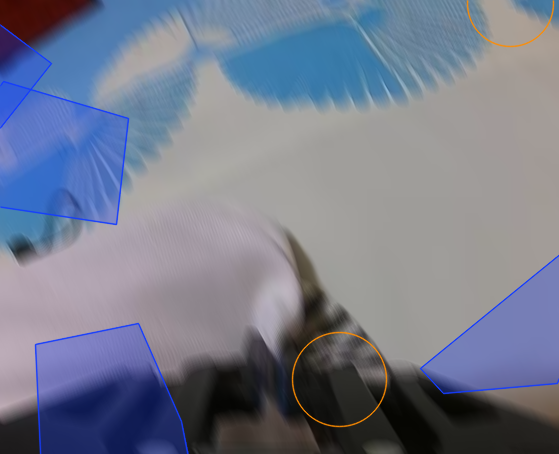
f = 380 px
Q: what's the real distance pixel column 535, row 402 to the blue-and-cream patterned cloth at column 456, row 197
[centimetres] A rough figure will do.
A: About 12 cm
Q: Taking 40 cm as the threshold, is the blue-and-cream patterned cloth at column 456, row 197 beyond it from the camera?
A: No
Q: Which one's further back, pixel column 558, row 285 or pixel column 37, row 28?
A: Pixel column 37, row 28
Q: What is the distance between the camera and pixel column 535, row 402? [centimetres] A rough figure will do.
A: About 14 cm
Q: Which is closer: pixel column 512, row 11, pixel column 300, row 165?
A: Pixel column 300, row 165
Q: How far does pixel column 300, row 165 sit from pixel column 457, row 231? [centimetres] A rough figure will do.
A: About 11 cm
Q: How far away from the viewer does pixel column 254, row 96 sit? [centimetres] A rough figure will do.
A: About 30 cm
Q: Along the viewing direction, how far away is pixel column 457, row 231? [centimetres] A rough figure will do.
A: About 20 cm
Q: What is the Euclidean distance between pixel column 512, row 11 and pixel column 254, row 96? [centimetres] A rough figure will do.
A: About 28 cm
